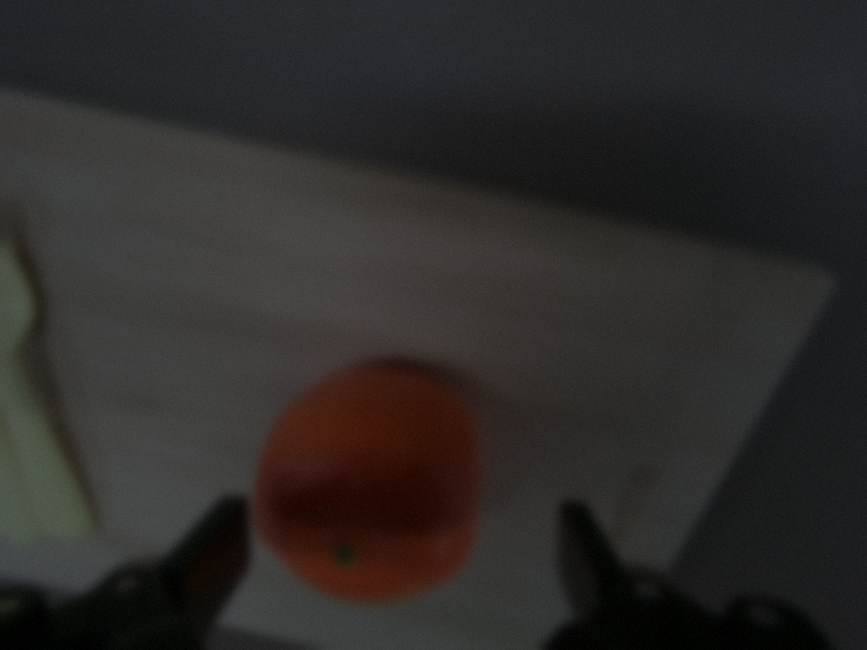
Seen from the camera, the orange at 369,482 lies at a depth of 5.7 in.
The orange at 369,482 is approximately 2.7 in in width.
